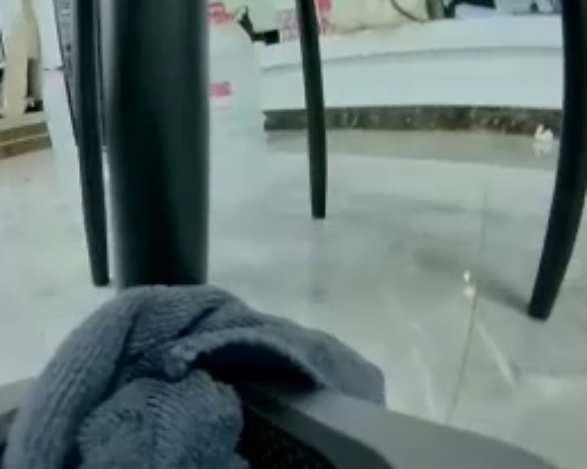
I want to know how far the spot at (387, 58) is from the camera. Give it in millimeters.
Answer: 1266 mm.
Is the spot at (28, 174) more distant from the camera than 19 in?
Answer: yes
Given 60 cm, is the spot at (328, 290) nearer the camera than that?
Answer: yes
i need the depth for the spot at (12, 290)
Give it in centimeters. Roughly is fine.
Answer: I'd estimate 34 cm.
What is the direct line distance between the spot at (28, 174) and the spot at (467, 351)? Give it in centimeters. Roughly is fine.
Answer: They're about 151 cm apart.
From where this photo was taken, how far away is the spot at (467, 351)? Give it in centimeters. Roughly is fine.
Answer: 28 cm, roughly.
